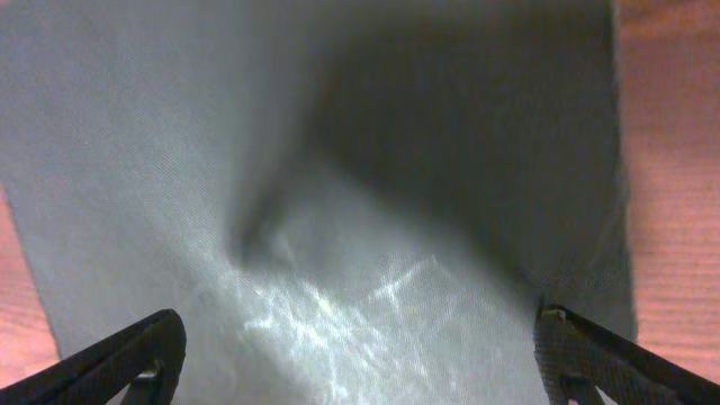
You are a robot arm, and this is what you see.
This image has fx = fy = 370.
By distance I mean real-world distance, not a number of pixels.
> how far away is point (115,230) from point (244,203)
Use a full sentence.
In the real scene, point (244,203) and point (115,230) are separated by 103mm, point to point.
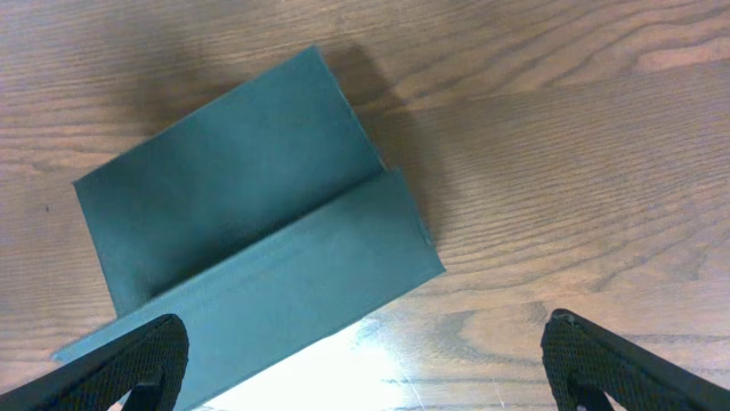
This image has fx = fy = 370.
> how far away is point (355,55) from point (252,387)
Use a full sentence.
In the real scene, point (252,387) and point (355,55) are separated by 309mm, point to point.
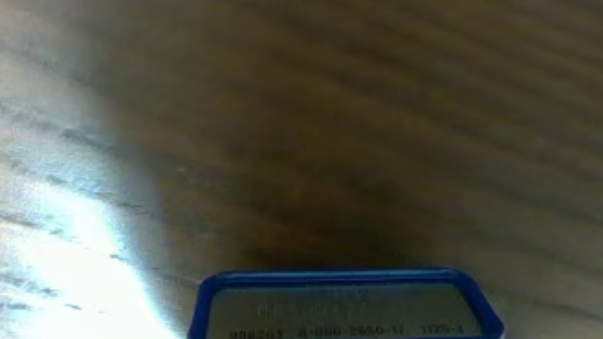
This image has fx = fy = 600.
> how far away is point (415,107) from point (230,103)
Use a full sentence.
In the real scene, point (230,103) and point (415,107) are separated by 27mm, point to point.
